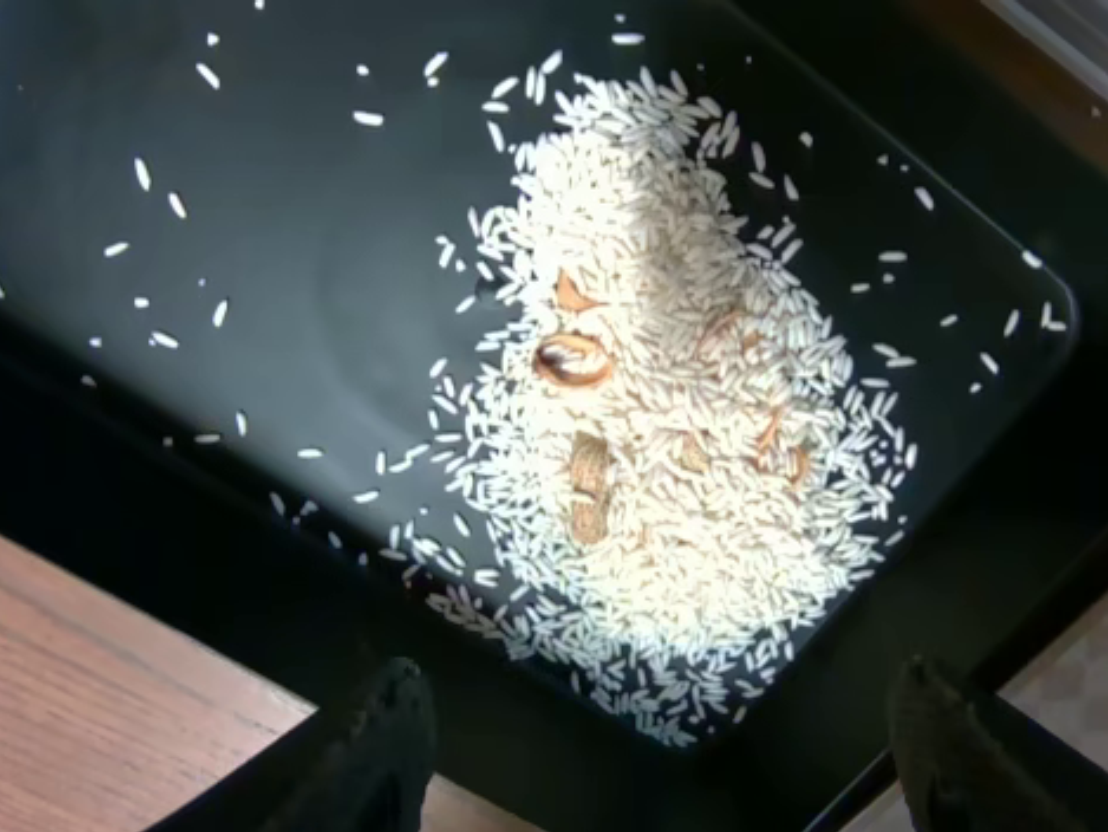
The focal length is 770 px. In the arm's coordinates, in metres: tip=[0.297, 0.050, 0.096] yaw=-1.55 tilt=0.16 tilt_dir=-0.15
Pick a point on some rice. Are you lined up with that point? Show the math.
Rice: at (674, 426)
Going straight down, the gripper lands at: (642, 445)
Error right in the image ~ 0.008 m
Error up in the image ~ 0.005 m
Image right, in the arm's axes = (cos(yaw), sin(yaw)) = (cos(-1.55), sin(-1.55)) = (0.021, -1.000)
Image up, in the arm's axes = (-sin(yaw), cos(yaw)) = (1.000, 0.021)
Move = error right * image right + error up * image up = 0.008 * (0.021, -1.000) + 0.005 * (1.000, 0.021) = (0.005, -0.008) m
Target = tip + move = (0.297, 0.050) + (0.005, -0.008) = (0.302, 0.042) m
Length of the move = sqrt(0.005**2 + (-0.008)**2) = 0.009 m
Lined up (within 0.02 m)? 0.009 < 0.02, so yes
